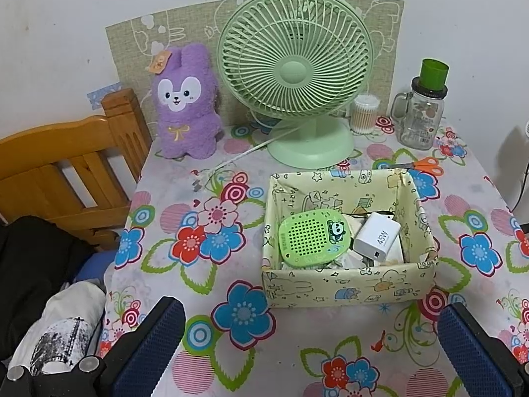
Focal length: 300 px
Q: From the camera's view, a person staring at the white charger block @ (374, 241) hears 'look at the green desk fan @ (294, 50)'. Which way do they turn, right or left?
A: left
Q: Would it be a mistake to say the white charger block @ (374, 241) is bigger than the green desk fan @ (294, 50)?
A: yes
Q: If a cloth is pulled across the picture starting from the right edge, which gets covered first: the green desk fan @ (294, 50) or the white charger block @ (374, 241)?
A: the white charger block
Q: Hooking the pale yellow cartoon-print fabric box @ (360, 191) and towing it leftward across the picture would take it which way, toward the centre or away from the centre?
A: toward the centre
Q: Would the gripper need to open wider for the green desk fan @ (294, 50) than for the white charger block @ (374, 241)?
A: yes
